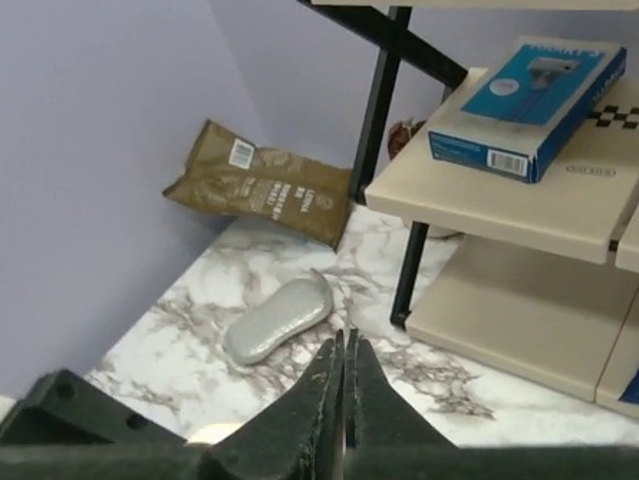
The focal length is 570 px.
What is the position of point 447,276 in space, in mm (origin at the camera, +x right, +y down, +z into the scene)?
(165, 47, 715)

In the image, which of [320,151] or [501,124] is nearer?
[501,124]

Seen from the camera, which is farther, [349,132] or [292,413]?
[349,132]

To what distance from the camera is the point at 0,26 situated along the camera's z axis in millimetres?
703

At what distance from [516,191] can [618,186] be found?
0.275ft

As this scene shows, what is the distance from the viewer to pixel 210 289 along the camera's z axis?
34.65 inches

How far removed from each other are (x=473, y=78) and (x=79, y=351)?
26.35 inches

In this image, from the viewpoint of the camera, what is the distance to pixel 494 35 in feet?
2.248

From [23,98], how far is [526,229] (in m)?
0.624

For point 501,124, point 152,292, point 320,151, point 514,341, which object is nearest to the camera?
point 501,124

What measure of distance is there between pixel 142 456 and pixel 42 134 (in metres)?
0.815

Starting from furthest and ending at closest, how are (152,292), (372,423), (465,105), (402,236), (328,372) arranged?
(152,292)
(402,236)
(465,105)
(328,372)
(372,423)

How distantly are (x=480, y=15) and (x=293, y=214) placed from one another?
0.368 m

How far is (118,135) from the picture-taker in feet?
2.757

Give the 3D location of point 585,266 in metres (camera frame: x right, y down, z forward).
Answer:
(0.323, 0.032, 0.658)

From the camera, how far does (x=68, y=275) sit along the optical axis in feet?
2.692

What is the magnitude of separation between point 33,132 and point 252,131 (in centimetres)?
37.8

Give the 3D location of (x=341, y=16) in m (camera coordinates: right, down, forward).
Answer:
(0.019, -0.185, 0.480)

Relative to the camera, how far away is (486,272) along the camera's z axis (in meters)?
0.701

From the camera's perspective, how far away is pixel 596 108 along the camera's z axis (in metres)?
0.544

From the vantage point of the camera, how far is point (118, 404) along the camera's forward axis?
0.261 m

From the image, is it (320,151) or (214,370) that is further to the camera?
(320,151)

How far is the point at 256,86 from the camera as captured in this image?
994 millimetres
